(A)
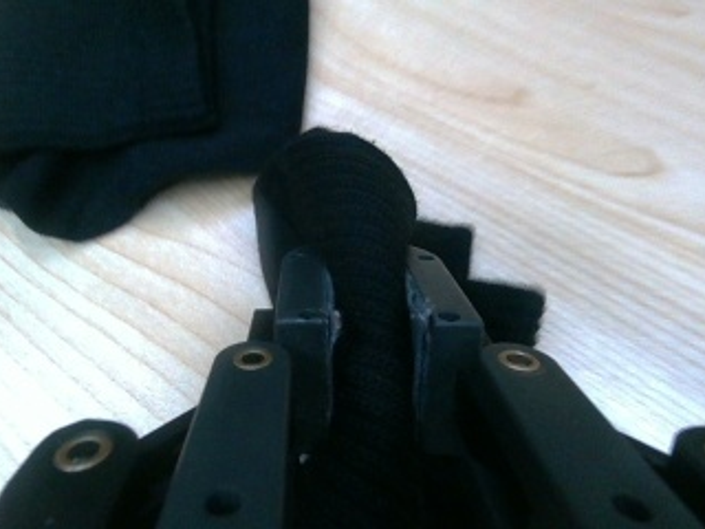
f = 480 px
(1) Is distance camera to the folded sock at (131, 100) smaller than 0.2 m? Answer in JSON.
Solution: {"value": true}
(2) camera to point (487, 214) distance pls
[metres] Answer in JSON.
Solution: {"value_m": 0.135}
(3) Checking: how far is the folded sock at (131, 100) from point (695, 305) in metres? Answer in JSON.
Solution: {"value_m": 0.156}
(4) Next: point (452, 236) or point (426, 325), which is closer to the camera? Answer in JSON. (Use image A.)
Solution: {"value": "point (426, 325)"}
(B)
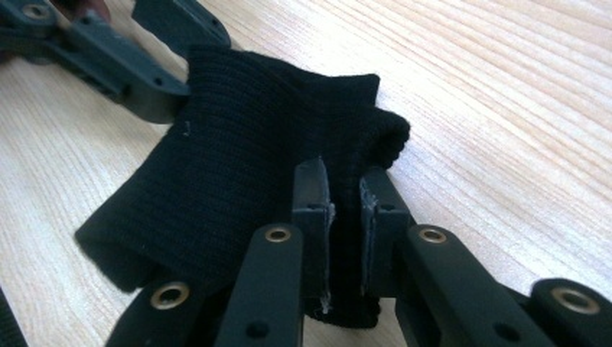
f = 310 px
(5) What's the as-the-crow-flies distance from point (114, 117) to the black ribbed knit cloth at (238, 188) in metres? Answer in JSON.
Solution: {"value_m": 0.091}
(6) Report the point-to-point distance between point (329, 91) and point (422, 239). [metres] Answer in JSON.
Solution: {"value_m": 0.063}
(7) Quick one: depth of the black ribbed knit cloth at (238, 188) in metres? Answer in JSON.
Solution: {"value_m": 0.089}
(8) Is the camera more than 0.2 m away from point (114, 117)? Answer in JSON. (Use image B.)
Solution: {"value": false}
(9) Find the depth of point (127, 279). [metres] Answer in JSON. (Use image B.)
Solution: {"value_m": 0.083}
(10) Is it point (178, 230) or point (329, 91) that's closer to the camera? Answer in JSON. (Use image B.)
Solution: {"value": "point (178, 230)"}
